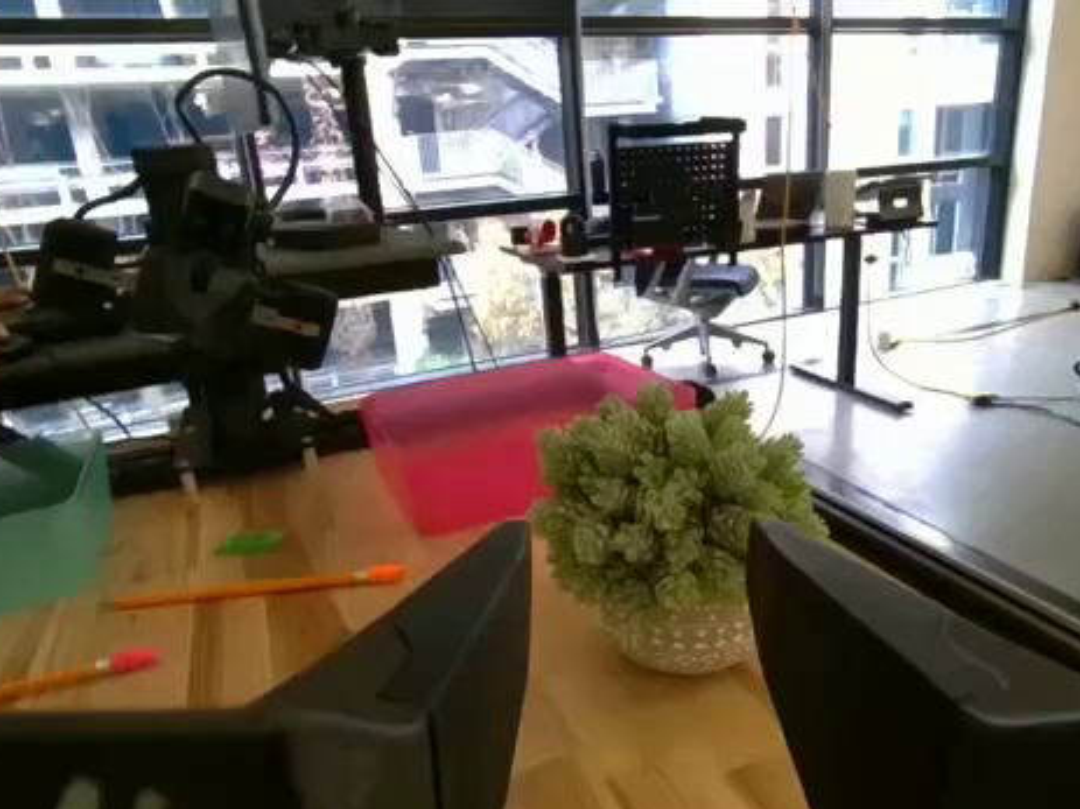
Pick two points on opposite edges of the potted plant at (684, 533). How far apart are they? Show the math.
Real size ≈ 14.4 cm
Edge pixels: (639, 398), (728, 665)
Size in pixels = √((728 − 639)² + (665 − 398)²) = 281 px
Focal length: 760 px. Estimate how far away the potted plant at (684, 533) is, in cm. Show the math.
Distance from the camera = focal length × real size / size in pixels = 760 × 14.4 / 281 = 38.9 cm
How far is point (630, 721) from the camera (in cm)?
36.8
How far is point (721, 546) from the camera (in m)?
0.35
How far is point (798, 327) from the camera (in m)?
4.37
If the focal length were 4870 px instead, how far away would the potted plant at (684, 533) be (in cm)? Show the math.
Distance from the camera = focal length × real size / size in pixels = 4870 × 14.4 / 281 = 249.6 cm
